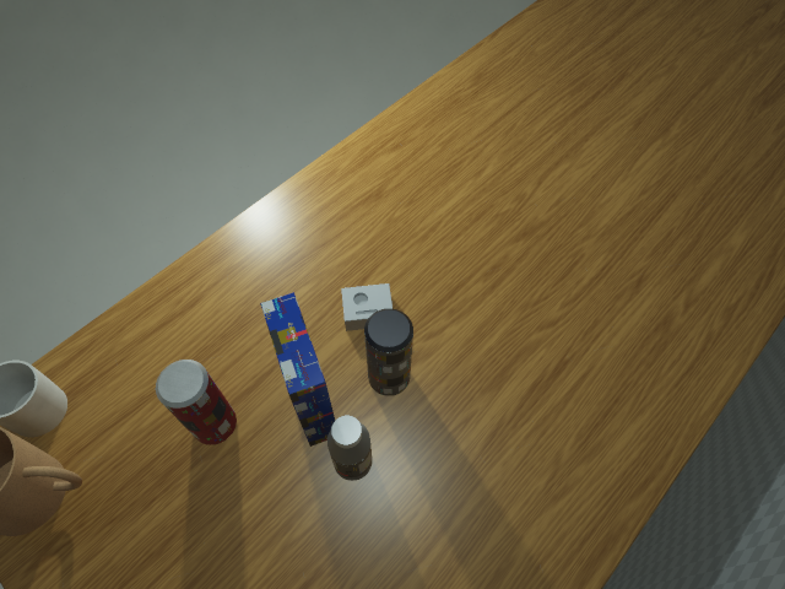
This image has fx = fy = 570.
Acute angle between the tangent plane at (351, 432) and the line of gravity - 89°
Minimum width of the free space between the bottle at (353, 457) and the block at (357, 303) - 0.150 m
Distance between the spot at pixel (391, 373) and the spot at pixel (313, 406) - 0.108 m
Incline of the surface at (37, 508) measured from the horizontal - 89°
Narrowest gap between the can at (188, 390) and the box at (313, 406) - 0.073 m
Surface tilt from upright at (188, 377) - 90°
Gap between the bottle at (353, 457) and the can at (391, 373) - 0.064 m
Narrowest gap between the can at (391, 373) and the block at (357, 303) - 0.047 m
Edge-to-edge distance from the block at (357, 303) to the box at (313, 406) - 0.058 m
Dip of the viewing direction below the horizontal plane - 59°
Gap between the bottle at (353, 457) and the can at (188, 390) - 0.125 m
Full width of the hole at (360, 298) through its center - 0.020 m
